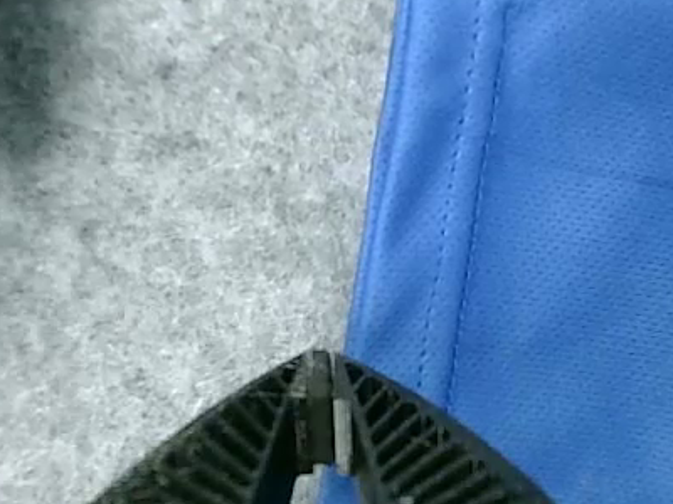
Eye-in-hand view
How far does the spot at pixel (63, 357) lie from the point of view of this shot? Round it. Tell me briefly.
Answer:
The depth is 15 centimetres.
What's the z-distance of the spot at pixel (443, 370) from the camera? Round it. Tell me briefly.
Answer:
Roughly 14 centimetres.
Measure the spot at pixel (264, 91) to the spot at pixel (164, 325), straight line. Round it. Tell me briefly.
Answer:
I'd say 5 centimetres.
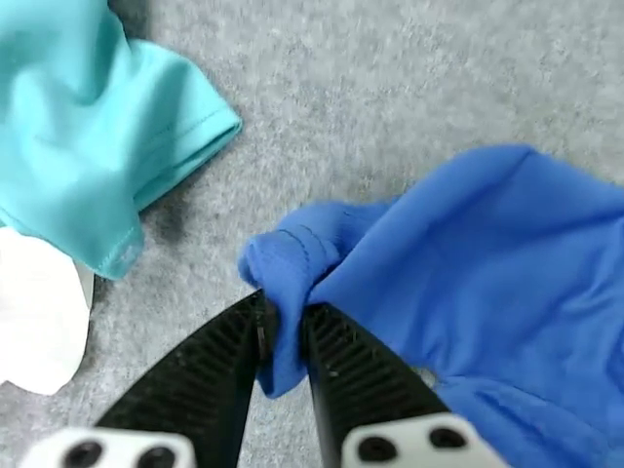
How far does the spot at pixel (565, 114) lie from the point of view of this shot? Round it. Tell me briefly.
Answer:
The depth is 27 centimetres.
What's the z-distance of the spot at pixel (268, 352) from the camera? Round it. Tell me briefly.
Answer:
Roughly 13 centimetres.
Measure the spot at pixel (594, 159) to the spot at pixel (72, 450), straight line. Round it. Tell me briefly.
Answer:
I'd say 31 centimetres.
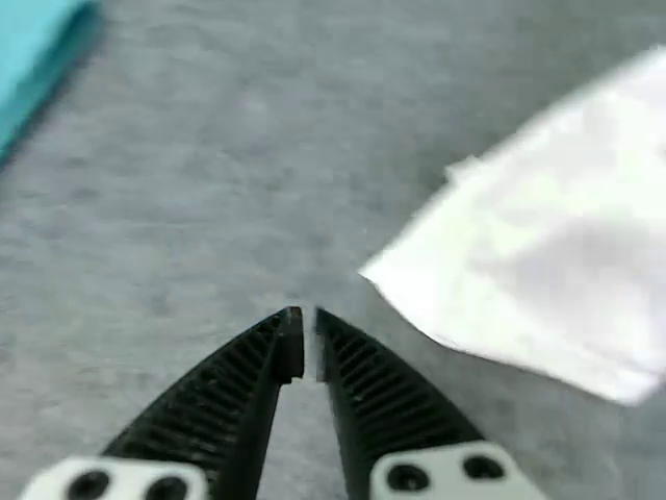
How far does the spot at pixel (277, 254) lie from the point of view of this shot? Round it. Tell me briefly.
Answer:
The depth is 22 centimetres.
What's the z-distance of the spot at pixel (579, 142) from the camera? Round it. Tell me briefly.
Answer:
Roughly 21 centimetres.
Measure the spot at pixel (155, 115) to the spot at pixel (579, 142), straight line. Round it. Tell me briefly.
Answer:
I'd say 19 centimetres.
